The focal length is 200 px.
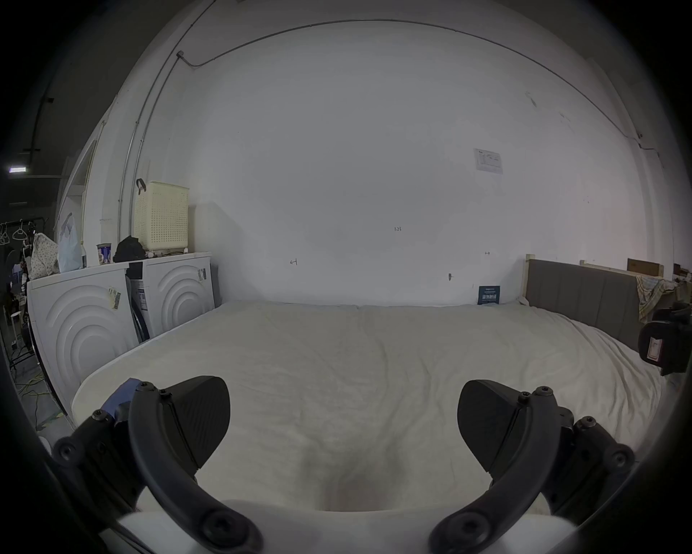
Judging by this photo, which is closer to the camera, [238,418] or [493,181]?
[238,418]

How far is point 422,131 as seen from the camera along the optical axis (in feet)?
3.45

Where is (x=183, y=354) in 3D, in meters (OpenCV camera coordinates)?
(-0.556, 0.261, 0.528)

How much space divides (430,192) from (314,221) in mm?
738

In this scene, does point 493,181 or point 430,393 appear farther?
point 493,181

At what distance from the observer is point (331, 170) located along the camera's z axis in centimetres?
116.1

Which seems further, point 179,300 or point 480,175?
point 480,175

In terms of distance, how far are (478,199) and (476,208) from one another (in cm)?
6.0

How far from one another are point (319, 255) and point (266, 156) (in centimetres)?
80.2

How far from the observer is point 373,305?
1247 mm

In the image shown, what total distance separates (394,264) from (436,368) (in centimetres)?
76.1

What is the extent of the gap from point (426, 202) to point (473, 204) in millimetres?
326

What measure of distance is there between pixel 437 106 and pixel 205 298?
6.739ft

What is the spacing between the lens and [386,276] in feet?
3.99

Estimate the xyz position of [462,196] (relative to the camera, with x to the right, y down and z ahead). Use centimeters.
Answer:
(73.1, -51.3, 109.0)

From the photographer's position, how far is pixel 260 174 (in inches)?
47.59

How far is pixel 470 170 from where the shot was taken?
41.47 inches

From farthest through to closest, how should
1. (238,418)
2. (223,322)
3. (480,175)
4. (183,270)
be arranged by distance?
(480,175) → (183,270) → (223,322) → (238,418)

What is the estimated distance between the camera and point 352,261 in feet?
4.02

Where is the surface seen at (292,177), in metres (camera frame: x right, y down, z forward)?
(-0.346, -0.647, 1.192)

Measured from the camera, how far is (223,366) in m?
0.50

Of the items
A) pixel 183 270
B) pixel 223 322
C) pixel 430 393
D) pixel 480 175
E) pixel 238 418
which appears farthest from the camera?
pixel 480 175

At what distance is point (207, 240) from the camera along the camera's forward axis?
4.367 ft
